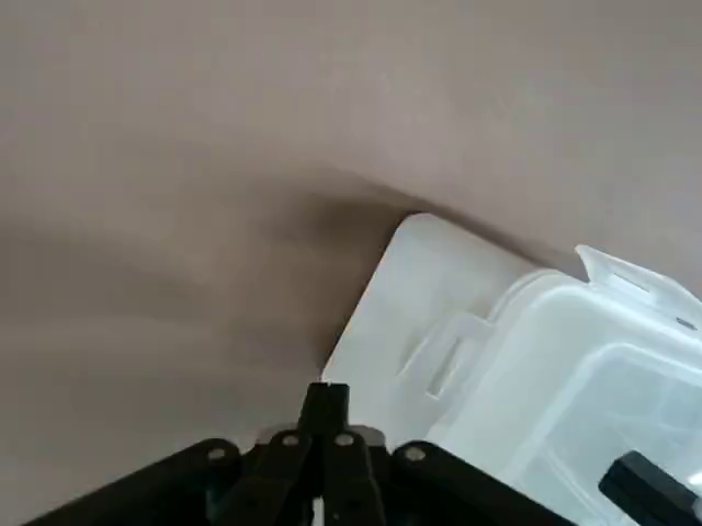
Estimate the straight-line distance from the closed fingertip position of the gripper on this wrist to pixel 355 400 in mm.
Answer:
74

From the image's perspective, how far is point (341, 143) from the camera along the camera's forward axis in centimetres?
22.0

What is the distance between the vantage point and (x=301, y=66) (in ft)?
0.649

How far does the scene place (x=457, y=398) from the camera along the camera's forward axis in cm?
16.3

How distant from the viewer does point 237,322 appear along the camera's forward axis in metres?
0.242

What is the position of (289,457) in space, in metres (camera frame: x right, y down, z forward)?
(-0.015, 0.045, 0.102)

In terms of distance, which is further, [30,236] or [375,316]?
[375,316]

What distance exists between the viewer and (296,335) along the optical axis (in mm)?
260

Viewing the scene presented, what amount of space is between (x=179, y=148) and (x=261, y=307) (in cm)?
9.6

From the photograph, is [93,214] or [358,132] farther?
[358,132]

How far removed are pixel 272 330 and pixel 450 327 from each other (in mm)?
116

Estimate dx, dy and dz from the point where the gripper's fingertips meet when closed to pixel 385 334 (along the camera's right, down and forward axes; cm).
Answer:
(2.5, -1.7, 6.5)

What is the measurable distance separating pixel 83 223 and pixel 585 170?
298 mm

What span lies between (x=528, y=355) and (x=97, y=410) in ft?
0.743

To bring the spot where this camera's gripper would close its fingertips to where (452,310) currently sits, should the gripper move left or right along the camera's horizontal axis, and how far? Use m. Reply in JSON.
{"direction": "right", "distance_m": 0.050}

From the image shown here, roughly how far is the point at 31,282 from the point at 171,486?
15.8 centimetres

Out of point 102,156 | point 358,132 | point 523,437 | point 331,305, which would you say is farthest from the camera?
point 331,305

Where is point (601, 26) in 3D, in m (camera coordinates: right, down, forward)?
(0.143, -0.140, 0.243)

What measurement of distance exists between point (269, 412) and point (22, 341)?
0.141m

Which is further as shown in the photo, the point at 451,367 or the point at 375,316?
the point at 375,316

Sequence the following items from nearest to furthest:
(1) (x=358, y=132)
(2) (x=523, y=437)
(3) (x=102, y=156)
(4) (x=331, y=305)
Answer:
1. (2) (x=523, y=437)
2. (3) (x=102, y=156)
3. (1) (x=358, y=132)
4. (4) (x=331, y=305)

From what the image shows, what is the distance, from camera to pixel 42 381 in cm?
21.8

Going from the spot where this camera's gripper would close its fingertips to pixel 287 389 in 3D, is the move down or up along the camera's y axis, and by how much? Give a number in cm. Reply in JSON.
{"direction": "down", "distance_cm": 2.7}

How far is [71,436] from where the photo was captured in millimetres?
236

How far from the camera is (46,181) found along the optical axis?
18.2cm

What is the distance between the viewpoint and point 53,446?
235mm

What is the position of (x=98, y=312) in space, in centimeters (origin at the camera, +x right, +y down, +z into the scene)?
(-12.8, 2.2, 21.3)
